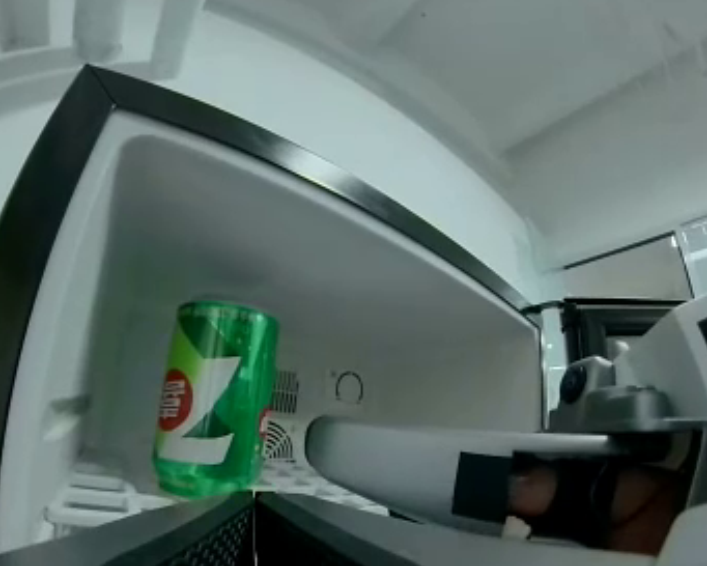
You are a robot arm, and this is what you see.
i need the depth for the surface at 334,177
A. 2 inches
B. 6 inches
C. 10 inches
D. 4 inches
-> B.
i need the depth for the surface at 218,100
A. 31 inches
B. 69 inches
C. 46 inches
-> A.
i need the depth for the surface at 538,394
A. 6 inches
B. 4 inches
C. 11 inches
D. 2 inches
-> C.
